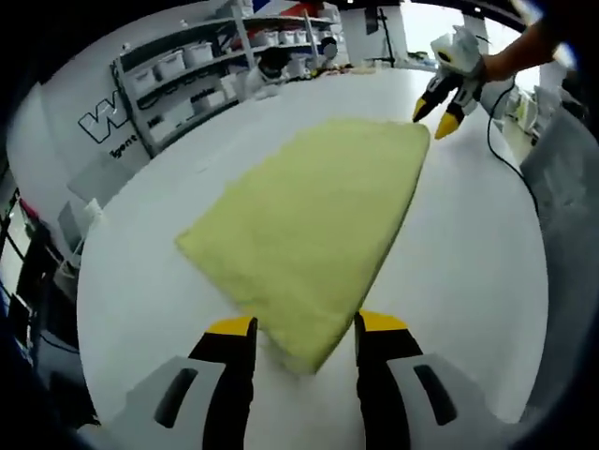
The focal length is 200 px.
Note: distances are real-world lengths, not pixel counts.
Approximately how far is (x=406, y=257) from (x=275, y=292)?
11.0 centimetres

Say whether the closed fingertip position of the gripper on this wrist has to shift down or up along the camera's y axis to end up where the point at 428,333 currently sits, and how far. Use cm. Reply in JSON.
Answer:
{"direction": "down", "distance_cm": 2.4}

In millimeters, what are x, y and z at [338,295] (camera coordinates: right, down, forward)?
(26, 52, 138)

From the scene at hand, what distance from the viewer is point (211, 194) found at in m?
0.284

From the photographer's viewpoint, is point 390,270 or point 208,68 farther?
point 208,68

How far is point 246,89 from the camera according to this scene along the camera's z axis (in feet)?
4.359

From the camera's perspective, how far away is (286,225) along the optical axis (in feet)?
0.642

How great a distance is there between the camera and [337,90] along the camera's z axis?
2.071 ft

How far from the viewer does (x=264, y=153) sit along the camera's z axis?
0.335 meters

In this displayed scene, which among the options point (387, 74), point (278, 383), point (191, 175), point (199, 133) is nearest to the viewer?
point (278, 383)

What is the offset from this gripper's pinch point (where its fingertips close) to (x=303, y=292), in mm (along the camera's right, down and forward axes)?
(3, 1, 21)

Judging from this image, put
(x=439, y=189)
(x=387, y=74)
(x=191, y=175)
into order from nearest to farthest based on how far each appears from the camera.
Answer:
(x=439, y=189) < (x=191, y=175) < (x=387, y=74)

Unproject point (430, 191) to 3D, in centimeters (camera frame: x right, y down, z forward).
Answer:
(14.1, -3.6, 18.7)

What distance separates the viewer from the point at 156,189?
0.388 metres

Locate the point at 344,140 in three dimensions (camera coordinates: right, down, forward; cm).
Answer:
(6.7, -13.6, 29.6)

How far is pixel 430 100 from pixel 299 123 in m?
0.285

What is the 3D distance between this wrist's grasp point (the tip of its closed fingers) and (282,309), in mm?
24

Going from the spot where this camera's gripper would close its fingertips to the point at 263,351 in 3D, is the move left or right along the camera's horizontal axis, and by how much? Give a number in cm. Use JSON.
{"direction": "left", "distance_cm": 2.6}

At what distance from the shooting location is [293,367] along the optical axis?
0.359 feet

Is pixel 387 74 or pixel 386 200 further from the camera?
pixel 387 74

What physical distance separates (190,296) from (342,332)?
146mm

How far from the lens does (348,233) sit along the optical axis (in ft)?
0.569

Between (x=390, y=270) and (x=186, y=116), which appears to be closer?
(x=390, y=270)

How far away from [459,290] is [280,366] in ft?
0.474

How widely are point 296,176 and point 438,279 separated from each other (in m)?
0.202

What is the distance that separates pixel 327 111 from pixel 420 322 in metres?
0.486

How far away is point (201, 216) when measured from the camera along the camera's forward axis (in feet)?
0.815
